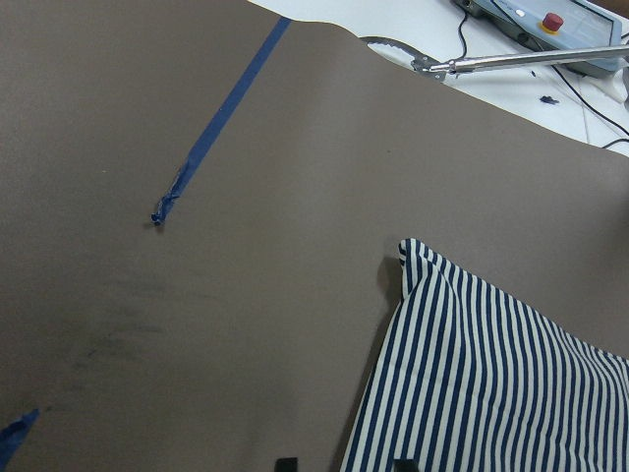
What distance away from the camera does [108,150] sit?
0.906ft

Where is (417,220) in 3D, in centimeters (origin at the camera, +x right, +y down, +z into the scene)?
(7.0, -1.2, 31.4)

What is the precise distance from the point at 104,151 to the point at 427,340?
22.1cm

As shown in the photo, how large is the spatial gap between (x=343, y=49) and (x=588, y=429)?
33.5 cm

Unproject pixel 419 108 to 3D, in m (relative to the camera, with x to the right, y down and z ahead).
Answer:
(0.088, -0.110, 0.385)

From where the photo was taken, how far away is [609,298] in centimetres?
32.4

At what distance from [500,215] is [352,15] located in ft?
1.450

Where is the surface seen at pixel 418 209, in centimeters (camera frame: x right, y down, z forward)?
(7.2, -2.0, 32.0)

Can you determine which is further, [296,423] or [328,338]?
[328,338]

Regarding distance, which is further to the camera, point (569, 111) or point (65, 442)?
point (569, 111)

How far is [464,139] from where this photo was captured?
0.379m

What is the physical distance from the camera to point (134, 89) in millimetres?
309

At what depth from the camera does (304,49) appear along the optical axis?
38.6cm

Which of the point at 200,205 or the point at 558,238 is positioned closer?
the point at 200,205

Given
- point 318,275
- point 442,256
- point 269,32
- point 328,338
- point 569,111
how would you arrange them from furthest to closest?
point 569,111, point 269,32, point 442,256, point 318,275, point 328,338

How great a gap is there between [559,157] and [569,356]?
0.635ft

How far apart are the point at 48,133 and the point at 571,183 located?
1.290 feet

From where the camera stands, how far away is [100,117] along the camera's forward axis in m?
0.289

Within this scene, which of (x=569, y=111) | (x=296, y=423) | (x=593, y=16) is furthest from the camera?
(x=593, y=16)

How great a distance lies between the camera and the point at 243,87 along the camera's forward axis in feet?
1.116

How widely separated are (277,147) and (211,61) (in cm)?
9.3

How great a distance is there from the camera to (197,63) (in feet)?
1.118

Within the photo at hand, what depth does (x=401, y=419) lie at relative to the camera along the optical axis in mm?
235
